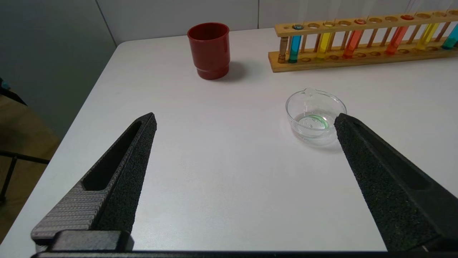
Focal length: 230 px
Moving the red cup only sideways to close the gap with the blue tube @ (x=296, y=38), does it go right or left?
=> right
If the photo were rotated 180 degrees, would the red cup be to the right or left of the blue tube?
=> right
